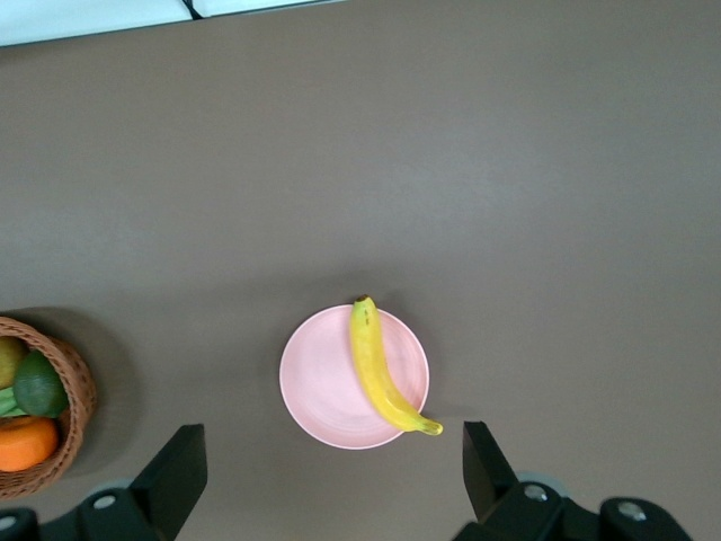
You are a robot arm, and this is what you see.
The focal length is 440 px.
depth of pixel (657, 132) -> 0.547 m
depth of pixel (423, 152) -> 0.563 m
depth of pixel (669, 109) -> 0.544 m
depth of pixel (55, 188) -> 0.589 m
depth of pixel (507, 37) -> 0.546 m
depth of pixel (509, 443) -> 0.593 m
